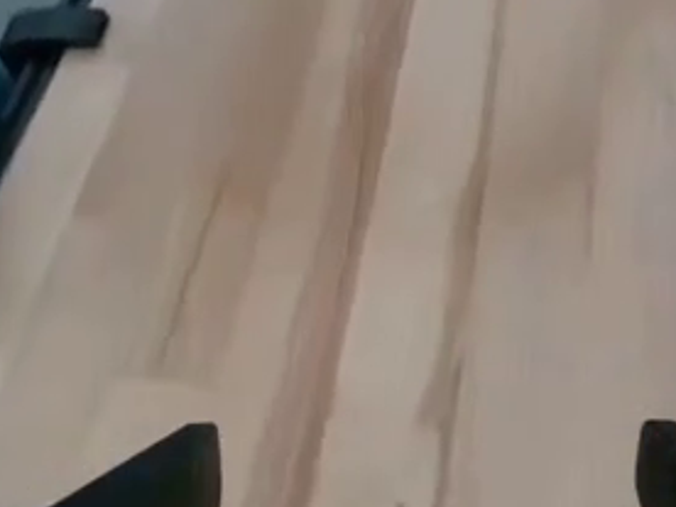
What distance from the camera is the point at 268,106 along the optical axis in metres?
0.386

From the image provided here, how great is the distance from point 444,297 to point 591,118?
0.110 m

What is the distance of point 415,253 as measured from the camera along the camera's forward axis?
12.83 inches

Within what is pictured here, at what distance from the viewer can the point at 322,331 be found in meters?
0.312

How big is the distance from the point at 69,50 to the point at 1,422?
0.211 m

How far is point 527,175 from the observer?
1.114ft

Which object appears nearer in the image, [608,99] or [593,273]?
[593,273]

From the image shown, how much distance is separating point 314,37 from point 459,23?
0.234ft

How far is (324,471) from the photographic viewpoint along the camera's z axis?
0.280m

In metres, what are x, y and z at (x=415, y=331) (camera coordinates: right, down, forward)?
(0.030, 0.031, 0.306)

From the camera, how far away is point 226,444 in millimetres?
292

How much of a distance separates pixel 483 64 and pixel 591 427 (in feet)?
0.601

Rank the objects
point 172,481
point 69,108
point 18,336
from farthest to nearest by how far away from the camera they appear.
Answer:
point 69,108
point 18,336
point 172,481

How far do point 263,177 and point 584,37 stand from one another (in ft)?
0.537

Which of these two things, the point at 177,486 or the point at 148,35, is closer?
the point at 177,486

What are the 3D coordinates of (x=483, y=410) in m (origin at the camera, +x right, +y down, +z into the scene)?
(0.053, 0.057, 0.284)

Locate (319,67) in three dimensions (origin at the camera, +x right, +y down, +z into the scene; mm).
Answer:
(-9, -89, 395)

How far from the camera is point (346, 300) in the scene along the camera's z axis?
319mm

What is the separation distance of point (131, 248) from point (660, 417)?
0.225 meters

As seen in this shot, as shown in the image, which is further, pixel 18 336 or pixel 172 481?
pixel 18 336

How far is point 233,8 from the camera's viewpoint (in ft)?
1.410

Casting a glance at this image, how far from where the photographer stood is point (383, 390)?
0.964 ft

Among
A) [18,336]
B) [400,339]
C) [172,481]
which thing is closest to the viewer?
[172,481]
